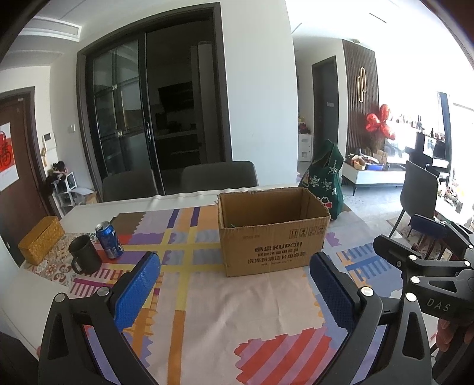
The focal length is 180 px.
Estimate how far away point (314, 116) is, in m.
3.097
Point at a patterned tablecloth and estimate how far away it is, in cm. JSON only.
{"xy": [207, 311], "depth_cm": 32.4}
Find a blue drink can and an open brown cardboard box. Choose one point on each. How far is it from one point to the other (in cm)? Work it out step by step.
Blue drink can: pixel (109, 240), depth ≈ 42.5 cm
Open brown cardboard box: pixel (267, 237), depth ≈ 34.5 cm
Difference in the image plane ≈ 42.7 cm
Depth difference = 42.5 - 34.5 = 8.0 cm
Straight-line distance = sqrt(difference in the image plane^2 + depth difference^2) = sqrt(42.7^2 + 8.0^2) = 43.4 cm
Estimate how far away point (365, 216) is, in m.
1.726
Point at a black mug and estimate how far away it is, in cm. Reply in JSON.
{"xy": [84, 258], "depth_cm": 37.3}
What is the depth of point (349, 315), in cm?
5.7
